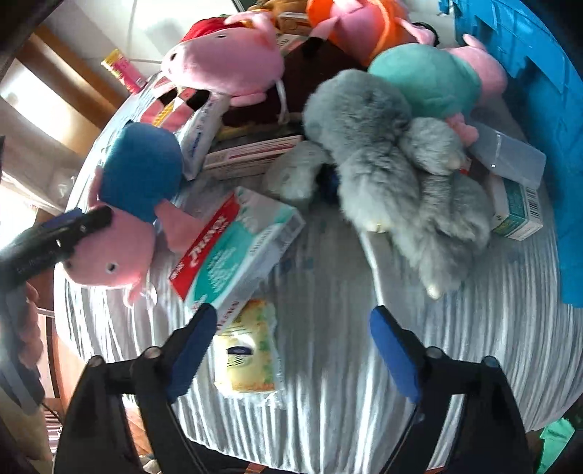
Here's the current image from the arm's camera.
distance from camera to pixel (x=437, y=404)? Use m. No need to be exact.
Depth: 0.04 meters.
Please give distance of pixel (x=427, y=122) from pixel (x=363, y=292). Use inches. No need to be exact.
approx 5 inches
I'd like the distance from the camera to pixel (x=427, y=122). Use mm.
About 92 millimeters from the camera.
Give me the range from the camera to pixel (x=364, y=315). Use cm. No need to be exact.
Approximately 14 centimeters.
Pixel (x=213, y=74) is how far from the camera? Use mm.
The camera is 130 millimeters from pixel (x=213, y=74).
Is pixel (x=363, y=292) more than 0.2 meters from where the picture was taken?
No.
